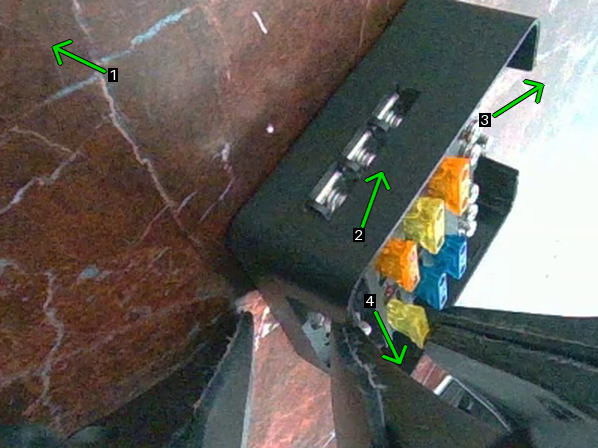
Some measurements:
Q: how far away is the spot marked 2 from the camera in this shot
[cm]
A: approx. 12.5 centimeters
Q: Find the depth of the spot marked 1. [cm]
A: approx. 7.8 centimeters
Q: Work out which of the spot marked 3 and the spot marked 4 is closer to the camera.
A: the spot marked 4
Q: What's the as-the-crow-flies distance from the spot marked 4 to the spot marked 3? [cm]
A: approx. 20.1 centimeters
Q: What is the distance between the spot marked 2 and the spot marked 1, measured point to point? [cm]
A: approx. 7.0 centimeters
